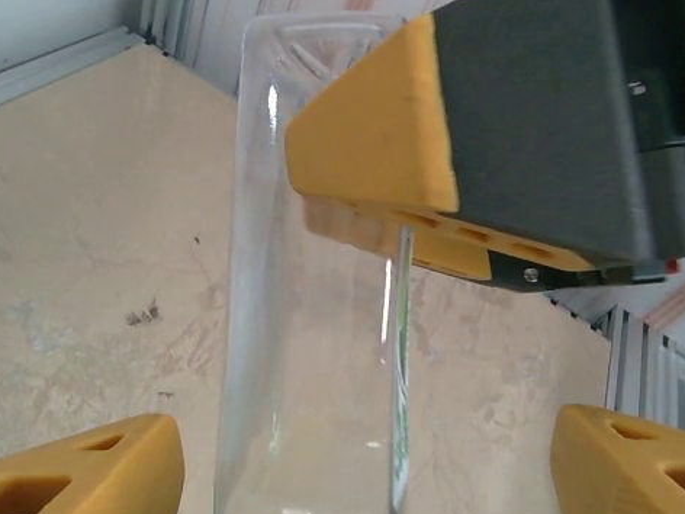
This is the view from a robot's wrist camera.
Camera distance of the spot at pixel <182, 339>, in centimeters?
Somewhere near 48.7 centimeters.
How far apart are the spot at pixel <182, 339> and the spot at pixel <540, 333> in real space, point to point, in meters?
Straight line: 0.398 meters.
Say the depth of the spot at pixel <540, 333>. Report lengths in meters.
0.648 meters from the camera.
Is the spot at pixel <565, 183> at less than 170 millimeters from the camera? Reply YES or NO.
YES
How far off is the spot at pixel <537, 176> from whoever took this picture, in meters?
0.095 meters or so.
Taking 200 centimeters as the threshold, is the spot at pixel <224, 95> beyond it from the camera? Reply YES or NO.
NO
